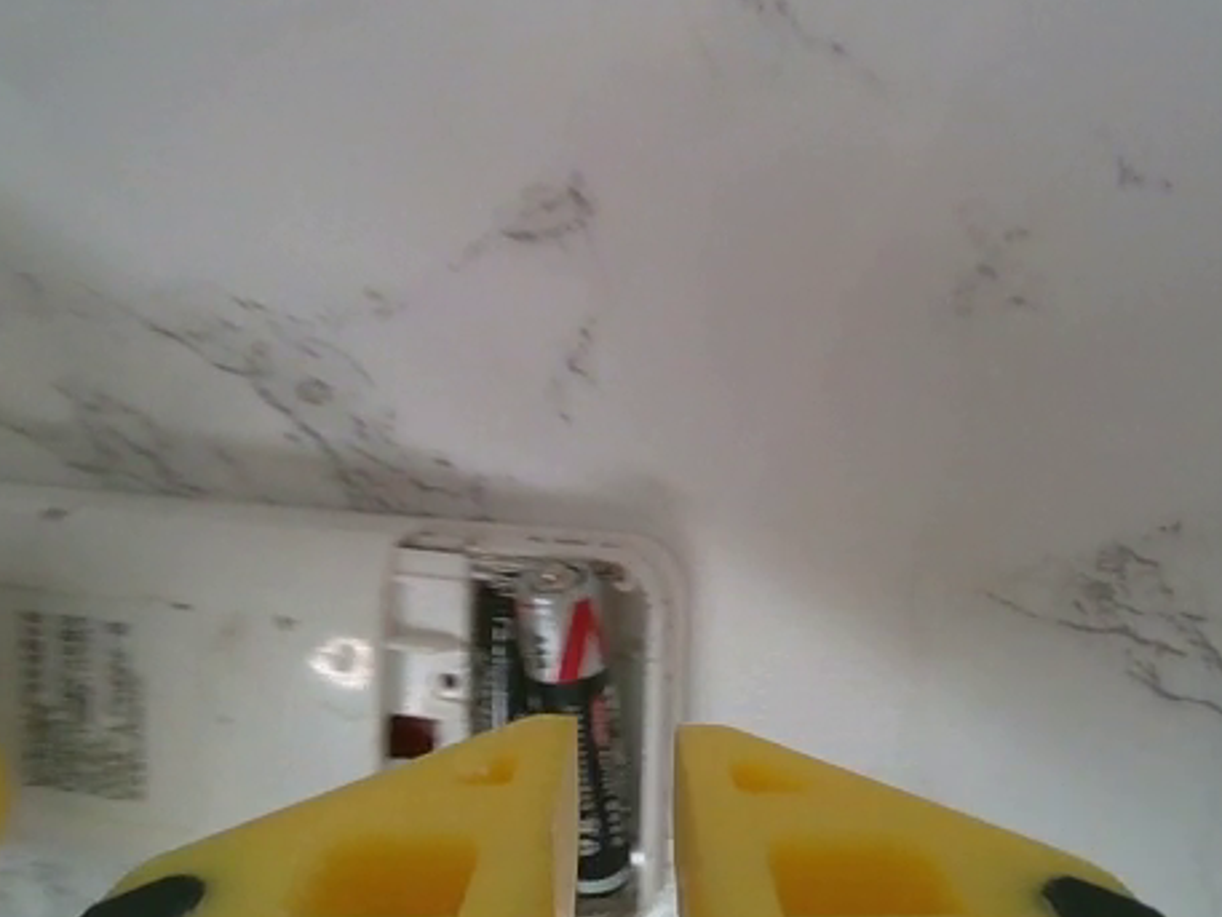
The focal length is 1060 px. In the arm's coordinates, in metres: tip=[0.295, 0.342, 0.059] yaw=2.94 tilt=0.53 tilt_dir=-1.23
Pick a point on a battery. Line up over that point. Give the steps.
Battery: pixel (560, 653)
Where the gripper would land: (730, 649)
Gap right in the picture ≈ -0.018 m
Gap up in the picture ≈ 0.000 m
Picture right, in the arm's axes = (cos(yaw), sin(yaw)) = (cos(2.94), sin(2.94)) = (-0.980, 0.200)
Picture up, in the arm's axes = (-sin(yaw), cos(yaw)) = (-0.200, -0.980)
Move = gap right × picture right + gap up × picture up = -0.018 × (-0.980, 0.200) + 0.000 × (-0.200, -0.980) = (0.018, -0.004) m
New position = tip + move = (0.295, 0.342) + (0.018, -0.004) = (0.313, 0.338) m
Distance to move = √(0.018² + (-0.004)²) = 0.018 m
Lined up before the move (within 0.02 m)? 0.018 < 0.02, so yes
